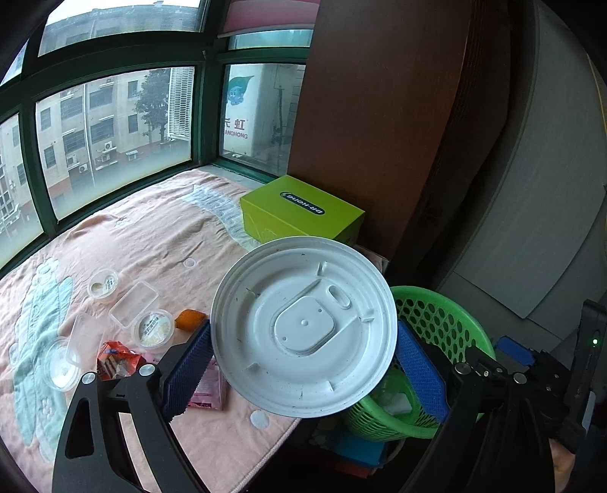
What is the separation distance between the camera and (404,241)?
473 mm

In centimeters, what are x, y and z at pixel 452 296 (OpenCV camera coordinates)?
(50.9, 13.0, 67.0)

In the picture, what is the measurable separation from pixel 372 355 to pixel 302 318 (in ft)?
0.133

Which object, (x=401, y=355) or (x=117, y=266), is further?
(x=117, y=266)

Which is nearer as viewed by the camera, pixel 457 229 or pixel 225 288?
pixel 225 288

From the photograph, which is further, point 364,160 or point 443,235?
point 443,235

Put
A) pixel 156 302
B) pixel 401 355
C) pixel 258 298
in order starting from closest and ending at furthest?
pixel 401 355 → pixel 258 298 → pixel 156 302

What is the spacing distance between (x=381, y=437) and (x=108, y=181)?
94.7 centimetres

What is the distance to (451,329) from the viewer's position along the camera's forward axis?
1.189 feet

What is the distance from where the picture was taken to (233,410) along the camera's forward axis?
23.0 centimetres

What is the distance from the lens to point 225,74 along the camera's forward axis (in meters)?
0.607

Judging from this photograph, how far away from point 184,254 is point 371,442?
1.778 ft

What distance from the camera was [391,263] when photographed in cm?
50.4

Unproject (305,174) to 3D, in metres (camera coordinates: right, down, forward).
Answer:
(0.006, -0.188, 0.502)

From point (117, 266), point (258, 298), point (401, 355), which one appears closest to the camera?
point (401, 355)

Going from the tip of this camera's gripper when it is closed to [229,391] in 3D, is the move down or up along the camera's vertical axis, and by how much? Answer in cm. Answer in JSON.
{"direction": "down", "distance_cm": 13.2}

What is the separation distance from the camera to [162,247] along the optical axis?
417 mm

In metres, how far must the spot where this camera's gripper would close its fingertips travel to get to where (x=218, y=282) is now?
0.290

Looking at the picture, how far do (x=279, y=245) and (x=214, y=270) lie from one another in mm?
312

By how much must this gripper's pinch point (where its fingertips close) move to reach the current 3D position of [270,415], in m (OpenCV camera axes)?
(-0.039, 0.156, 0.104)

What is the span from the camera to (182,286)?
36.1 cm

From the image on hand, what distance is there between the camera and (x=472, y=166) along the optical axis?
0.523m

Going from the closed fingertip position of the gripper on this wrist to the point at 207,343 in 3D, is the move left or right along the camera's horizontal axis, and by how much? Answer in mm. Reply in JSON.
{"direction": "left", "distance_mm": 46}

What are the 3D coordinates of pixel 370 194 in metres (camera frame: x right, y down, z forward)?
(0.136, -0.129, 0.445)

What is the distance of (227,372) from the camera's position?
99mm

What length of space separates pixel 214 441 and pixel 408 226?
0.488 metres

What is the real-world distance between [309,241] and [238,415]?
237mm
